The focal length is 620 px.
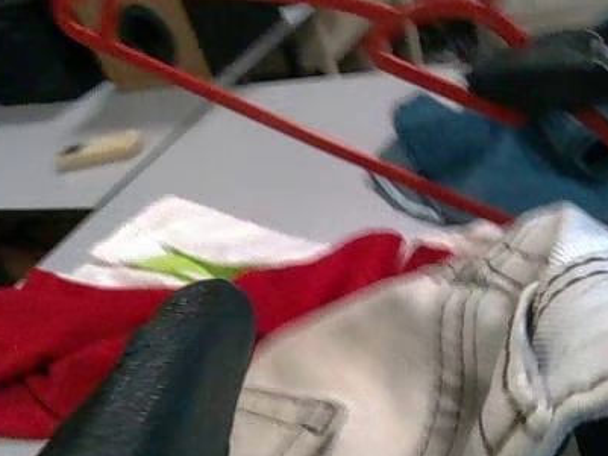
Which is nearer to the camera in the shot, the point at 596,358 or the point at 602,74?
the point at 596,358

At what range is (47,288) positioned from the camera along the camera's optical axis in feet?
1.895

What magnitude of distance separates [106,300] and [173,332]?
462mm

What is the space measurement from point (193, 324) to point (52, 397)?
44.7cm

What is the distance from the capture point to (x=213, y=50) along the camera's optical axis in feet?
3.154

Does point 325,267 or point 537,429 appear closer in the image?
point 537,429

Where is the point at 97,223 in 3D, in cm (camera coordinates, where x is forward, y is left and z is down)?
(71.2, 23.0, -0.4)

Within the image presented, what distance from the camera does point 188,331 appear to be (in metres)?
0.078

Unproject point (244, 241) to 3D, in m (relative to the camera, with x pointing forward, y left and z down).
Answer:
(0.577, 0.053, 0.014)

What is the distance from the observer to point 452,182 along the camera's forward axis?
0.527 metres

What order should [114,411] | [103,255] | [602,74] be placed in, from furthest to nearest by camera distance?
1. [103,255]
2. [602,74]
3. [114,411]

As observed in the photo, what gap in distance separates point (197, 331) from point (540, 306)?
0.157ft

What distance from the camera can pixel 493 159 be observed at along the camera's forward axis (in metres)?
0.501

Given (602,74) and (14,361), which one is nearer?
(602,74)

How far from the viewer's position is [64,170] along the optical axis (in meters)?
0.875

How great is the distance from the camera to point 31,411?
48.0 cm

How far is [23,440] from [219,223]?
253mm

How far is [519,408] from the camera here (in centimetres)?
7.1

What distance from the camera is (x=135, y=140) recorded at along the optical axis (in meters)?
0.850

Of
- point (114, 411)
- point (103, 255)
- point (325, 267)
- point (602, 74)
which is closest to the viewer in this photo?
point (114, 411)

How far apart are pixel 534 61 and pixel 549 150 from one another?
0.260 m

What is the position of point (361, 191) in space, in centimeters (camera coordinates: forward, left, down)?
(59.8, -5.7, -3.4)

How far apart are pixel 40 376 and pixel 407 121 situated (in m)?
0.376
